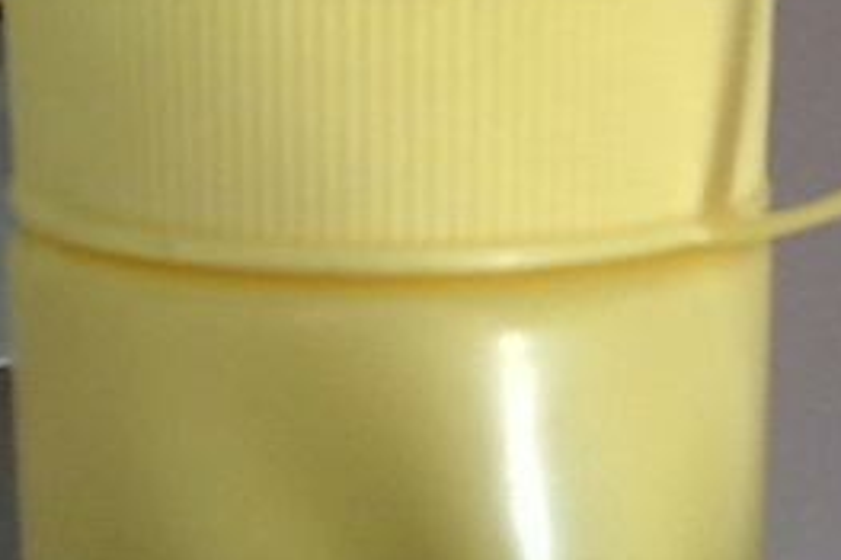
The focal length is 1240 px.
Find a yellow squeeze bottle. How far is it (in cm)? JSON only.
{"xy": [394, 331], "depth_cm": 7.8}
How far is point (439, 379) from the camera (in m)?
0.079
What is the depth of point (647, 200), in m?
0.083
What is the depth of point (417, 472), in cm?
8.0
